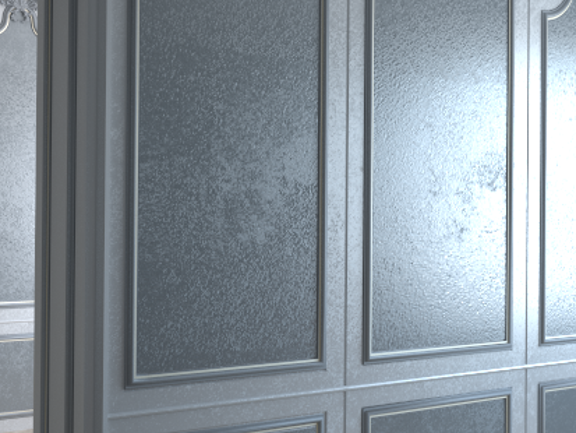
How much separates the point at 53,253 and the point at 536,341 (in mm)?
2186

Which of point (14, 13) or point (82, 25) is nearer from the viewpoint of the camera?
point (82, 25)

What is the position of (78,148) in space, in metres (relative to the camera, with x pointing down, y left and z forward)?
(-0.21, 0.63, 3.90)

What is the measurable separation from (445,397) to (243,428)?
3.24ft

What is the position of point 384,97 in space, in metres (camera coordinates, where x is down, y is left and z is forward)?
(-0.45, -0.36, 4.63)

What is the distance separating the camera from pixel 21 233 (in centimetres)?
774

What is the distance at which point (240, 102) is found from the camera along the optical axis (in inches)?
166

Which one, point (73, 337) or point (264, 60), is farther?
point (264, 60)

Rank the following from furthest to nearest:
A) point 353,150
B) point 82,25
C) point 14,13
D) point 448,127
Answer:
point 14,13
point 448,127
point 353,150
point 82,25

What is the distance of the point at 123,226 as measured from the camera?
155 inches

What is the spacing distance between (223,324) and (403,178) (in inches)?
38.5

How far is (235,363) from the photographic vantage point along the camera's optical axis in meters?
4.20

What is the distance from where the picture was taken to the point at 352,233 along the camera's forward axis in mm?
4528

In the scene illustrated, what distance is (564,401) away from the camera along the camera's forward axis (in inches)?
209

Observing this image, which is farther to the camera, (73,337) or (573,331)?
(573,331)

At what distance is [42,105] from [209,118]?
526 mm

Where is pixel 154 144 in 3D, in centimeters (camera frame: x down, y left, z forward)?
(-23, 42, 399)

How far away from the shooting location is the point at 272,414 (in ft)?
14.1

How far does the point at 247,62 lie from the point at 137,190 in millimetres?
616

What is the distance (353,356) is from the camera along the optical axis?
453 cm

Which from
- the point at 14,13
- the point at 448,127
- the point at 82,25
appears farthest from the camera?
the point at 14,13

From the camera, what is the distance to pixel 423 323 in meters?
4.77

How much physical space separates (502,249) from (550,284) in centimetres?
35
